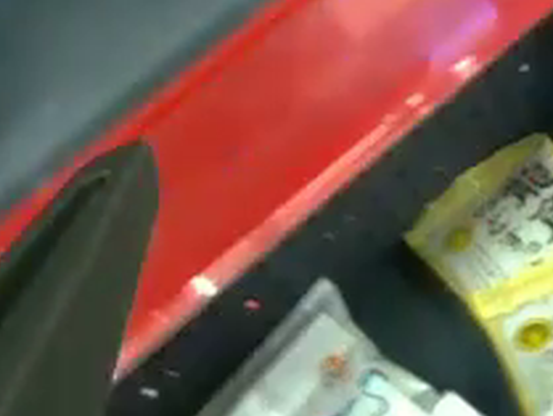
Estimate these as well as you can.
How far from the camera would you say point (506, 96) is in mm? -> 643 millimeters.
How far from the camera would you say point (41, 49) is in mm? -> 221 millimeters.
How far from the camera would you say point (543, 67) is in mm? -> 640 millimeters.
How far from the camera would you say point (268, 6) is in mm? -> 186 millimeters.
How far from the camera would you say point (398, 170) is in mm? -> 643 millimeters.
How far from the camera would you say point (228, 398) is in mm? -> 647 millimeters.
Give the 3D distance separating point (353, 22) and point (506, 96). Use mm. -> 483 millimeters.
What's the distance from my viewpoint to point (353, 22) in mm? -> 188 millimeters.
